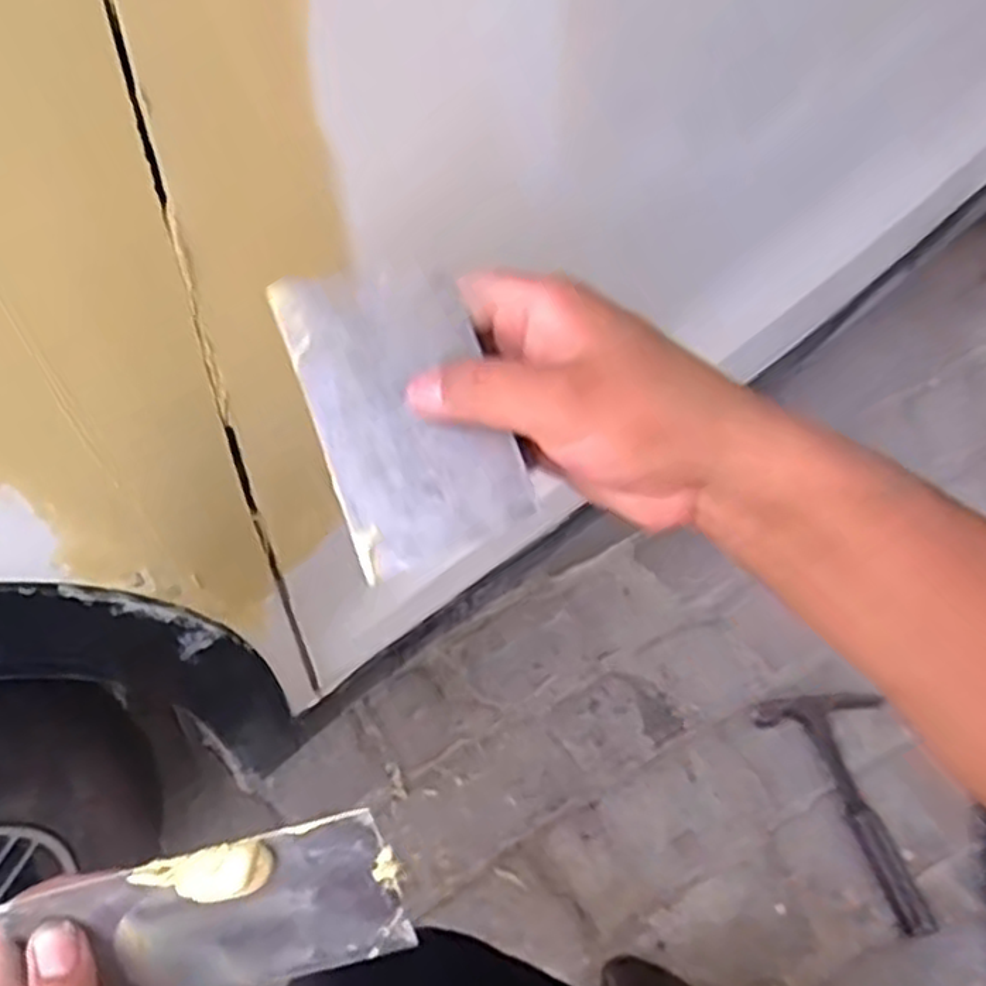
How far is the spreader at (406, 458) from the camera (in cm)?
36.9
